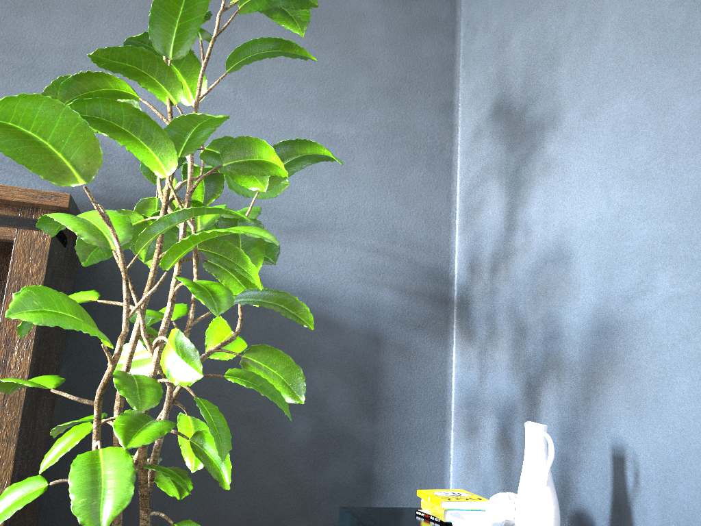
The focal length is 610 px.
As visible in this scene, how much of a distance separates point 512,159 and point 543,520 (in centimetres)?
122

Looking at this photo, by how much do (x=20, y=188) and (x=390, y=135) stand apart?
1.36 m

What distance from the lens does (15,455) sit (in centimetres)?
150

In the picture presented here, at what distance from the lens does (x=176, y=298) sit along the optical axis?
2.08 metres

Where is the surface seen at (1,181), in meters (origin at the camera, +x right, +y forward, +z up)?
(-1.15, 2.01, 0.30)

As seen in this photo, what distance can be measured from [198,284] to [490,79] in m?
1.56

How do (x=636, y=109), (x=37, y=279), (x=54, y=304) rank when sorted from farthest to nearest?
(x=37, y=279), (x=636, y=109), (x=54, y=304)

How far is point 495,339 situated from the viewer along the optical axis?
202cm

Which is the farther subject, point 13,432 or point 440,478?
point 440,478

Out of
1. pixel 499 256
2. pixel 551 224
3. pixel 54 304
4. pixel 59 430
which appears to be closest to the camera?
pixel 54 304

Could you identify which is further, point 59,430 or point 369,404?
point 369,404

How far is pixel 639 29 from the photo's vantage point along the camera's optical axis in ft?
4.91

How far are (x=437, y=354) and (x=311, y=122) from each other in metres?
1.01

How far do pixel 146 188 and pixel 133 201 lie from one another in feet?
0.21

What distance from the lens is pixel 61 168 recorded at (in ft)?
3.46

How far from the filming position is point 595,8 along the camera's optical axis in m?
1.68

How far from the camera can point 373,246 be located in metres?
2.31

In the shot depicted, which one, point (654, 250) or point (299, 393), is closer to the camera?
point (654, 250)

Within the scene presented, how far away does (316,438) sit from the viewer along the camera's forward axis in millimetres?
2122

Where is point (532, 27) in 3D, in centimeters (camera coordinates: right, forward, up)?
(60, 202, 82)

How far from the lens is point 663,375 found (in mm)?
1299

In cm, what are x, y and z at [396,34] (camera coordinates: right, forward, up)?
(19, 251, 99)

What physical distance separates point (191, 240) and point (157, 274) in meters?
1.08
